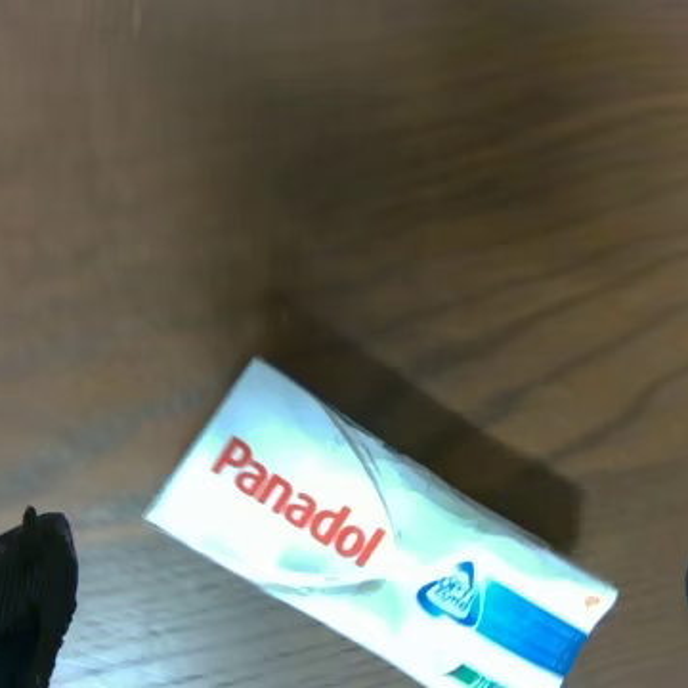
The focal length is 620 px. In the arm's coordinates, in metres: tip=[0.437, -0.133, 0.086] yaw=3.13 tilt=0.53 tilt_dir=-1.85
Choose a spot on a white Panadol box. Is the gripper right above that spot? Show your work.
White Panadol box: pixel (295, 499)
Where the gripper would land: (342, 498)
Offset right in the picture ~ -0.012 m
Offset up in the picture ~ 0.000 m
Picture right, in the arm's axes = (cos(yaw), sin(yaw)) = (cos(3.13), sin(3.13)) = (-1.000, 0.012)
Picture up, in the arm's axes = (-sin(yaw), cos(yaw)) = (-0.012, -1.000)
Move = offset right * picture right + offset up * picture up = -0.012 * (-1.000, 0.012) + 0.000 * (-0.012, -1.000) = (0.012, 0.000) m
New position = tip + move = (0.437, -0.133) + (0.012, 0.000) = (0.449, -0.133) m
Distance to move = sqrt(0.012**2 + 0.000**2) = 0.012 m
Lined up (within 0.02 m)? 0.012 < 0.02, so yes
